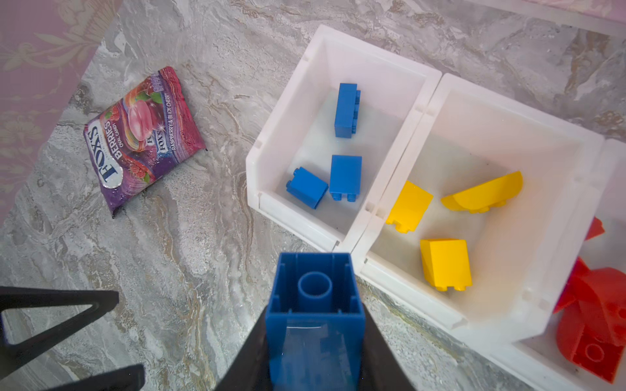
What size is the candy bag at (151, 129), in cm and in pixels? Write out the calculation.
Physical size ≈ 14.3 cm
Edges: (95, 170), (186, 105)
Size in pixels = sqrt((186 - 95)^2 + (170 - 105)^2) = 112 px
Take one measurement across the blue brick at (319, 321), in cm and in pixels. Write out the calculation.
Physical size ≈ 3.1 cm
Edges: (265, 321), (365, 321)
Size in pixels = 365 - 265 = 100 px
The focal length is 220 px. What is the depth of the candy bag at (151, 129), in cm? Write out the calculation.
Depth = focal length * physical size / size in pixels = 220 * 14.3 / 112 = 28.1 cm
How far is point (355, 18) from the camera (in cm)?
29.4
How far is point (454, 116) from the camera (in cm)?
20.8
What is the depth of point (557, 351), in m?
0.206
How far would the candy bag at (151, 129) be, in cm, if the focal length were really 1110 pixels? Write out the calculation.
Depth = focal length * physical size / size in pixels = 1110 * 14.3 / 112 = 141.7 cm
